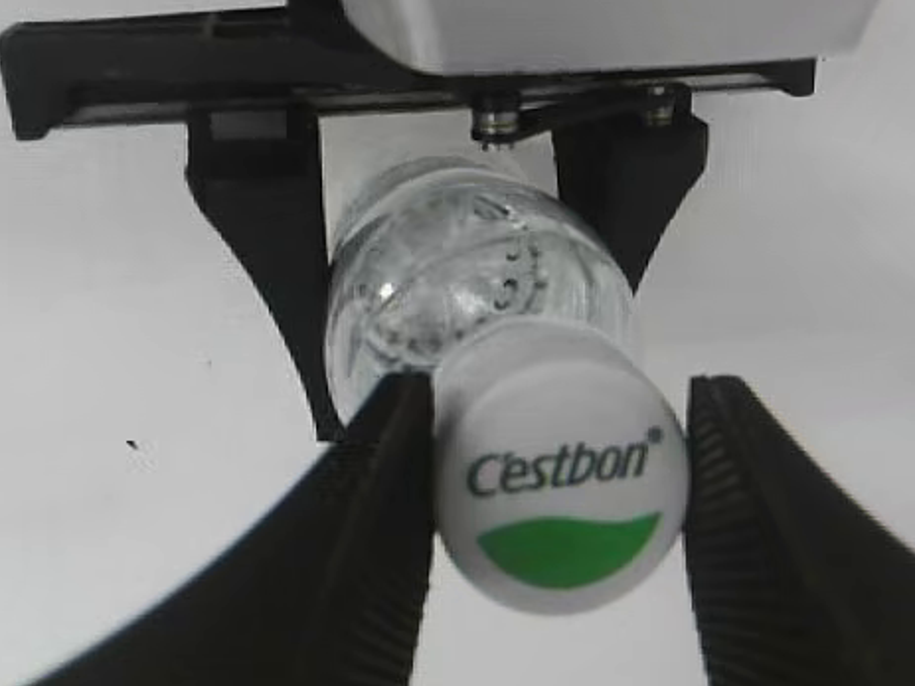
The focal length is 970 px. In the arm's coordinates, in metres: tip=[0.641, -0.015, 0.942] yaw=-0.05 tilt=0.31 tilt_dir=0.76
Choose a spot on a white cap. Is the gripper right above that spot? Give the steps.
White cap: pixel (560, 491)
Where the gripper would land: (565, 450)
Gap right in the picture ≈ -0.003 m
Gap up in the picture ≈ 0.000 m
Picture right, in the arm's axes = (cos(yaw), sin(yaw)) = (cos(-0.05), sin(-0.05)) = (0.999, -0.050)
Picture up, in the arm's axes = (-sin(yaw), cos(yaw)) = (0.050, 0.999)
Move = gap right × picture right + gap up × picture up = -0.003 × (0.999, -0.050) + 0.000 × (0.050, 0.999) = (-0.003, 0.000) m
New position = tip + move = (0.641, -0.015) + (-0.003, 0.000) = (0.638, -0.015) m
Distance to move = √((-0.003)² + 0.000²) = 0.003 m
Lined up (within 0.02 m)? 0.003 < 0.02, so yes
